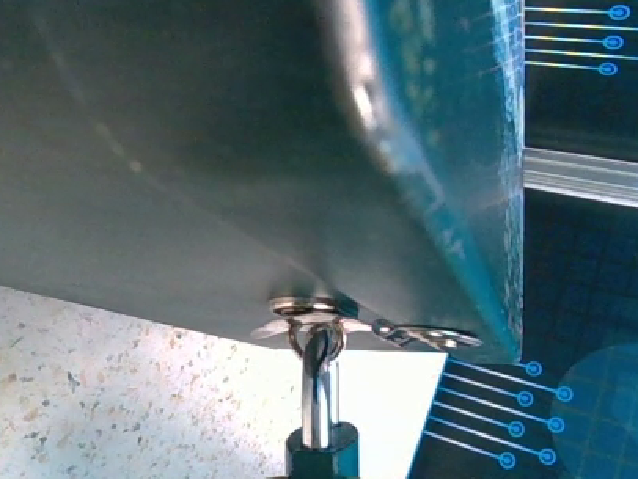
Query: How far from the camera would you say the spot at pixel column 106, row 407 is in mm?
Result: About 172 mm
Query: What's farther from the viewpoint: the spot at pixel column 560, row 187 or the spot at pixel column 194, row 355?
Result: The spot at pixel column 560, row 187
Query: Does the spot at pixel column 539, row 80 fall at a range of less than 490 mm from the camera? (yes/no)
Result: No
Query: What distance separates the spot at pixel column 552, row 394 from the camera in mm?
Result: About 690 mm
